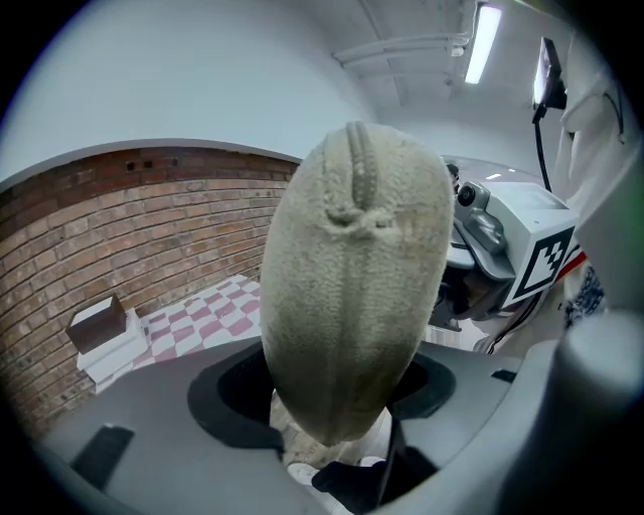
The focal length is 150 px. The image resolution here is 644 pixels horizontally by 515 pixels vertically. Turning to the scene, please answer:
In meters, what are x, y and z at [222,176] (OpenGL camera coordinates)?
(-0.504, 0.434, -0.636)

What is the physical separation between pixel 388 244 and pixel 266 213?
0.995 m

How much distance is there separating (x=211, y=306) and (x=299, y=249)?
2.297ft

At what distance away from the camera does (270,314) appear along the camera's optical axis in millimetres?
70

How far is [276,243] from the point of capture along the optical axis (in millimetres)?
66

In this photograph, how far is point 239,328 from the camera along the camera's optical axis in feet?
1.502

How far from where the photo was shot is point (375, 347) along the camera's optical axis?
6.0 centimetres

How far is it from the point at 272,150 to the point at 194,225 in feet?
1.854

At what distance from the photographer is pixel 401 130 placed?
77.97 inches

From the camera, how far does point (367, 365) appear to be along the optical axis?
0.063 metres

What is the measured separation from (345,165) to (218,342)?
558mm

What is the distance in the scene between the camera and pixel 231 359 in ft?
0.209

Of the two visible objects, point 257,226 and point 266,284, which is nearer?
point 266,284

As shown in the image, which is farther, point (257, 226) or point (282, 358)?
point (257, 226)

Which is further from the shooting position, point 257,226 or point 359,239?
point 257,226

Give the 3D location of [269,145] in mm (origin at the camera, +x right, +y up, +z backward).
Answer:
(-284, 628, -680)

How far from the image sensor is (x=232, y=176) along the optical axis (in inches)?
26.80
